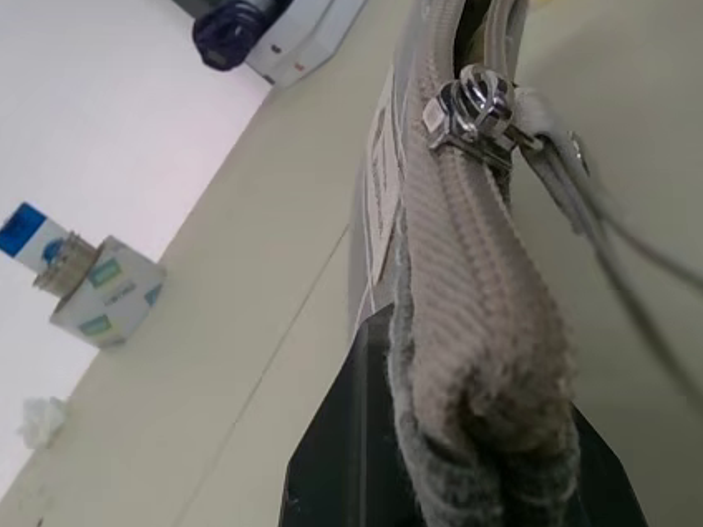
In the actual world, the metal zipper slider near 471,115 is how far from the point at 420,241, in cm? 1.7
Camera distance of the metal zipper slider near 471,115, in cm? 7.1
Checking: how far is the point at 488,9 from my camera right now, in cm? 10.0
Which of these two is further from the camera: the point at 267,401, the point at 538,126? point at 267,401
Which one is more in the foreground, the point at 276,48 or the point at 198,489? point at 198,489
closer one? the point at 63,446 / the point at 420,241 point at 420,241
